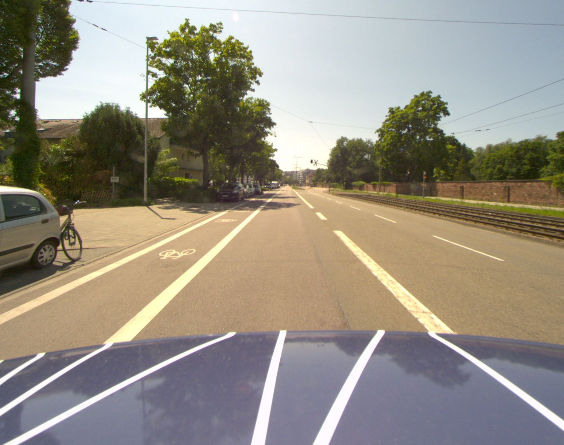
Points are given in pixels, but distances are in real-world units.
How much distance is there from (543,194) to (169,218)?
27494 millimetres

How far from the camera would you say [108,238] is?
348 inches

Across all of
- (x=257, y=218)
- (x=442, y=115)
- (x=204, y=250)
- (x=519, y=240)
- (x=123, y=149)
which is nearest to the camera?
(x=204, y=250)

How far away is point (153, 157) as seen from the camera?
20.0 m

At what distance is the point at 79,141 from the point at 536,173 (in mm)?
101633

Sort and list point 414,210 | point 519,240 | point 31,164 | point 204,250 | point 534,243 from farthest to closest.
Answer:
point 414,210 > point 519,240 > point 534,243 > point 31,164 > point 204,250

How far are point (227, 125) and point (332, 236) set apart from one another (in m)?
18.9

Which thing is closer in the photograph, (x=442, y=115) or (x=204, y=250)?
(x=204, y=250)

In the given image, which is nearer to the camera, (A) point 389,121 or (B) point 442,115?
(B) point 442,115

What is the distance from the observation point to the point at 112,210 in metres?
15.4

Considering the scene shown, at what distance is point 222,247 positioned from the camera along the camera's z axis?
792 centimetres

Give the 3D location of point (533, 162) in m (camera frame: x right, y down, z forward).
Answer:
(69.23, -16.69, 78.01)

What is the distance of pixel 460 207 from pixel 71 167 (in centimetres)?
2910

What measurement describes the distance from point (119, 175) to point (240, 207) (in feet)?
25.9

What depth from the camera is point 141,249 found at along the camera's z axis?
7.97m

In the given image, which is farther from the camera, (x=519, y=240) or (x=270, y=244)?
(x=519, y=240)

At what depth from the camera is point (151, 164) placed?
20.9 metres

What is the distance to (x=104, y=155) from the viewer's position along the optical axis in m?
17.9

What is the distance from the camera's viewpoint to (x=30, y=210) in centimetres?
510

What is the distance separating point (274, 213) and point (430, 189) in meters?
33.4

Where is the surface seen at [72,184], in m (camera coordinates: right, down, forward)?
(-13.28, -2.45, 18.15)

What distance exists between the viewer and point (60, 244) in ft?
19.2

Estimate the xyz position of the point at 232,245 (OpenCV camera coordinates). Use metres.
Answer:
(-1.36, 0.60, 8.06)
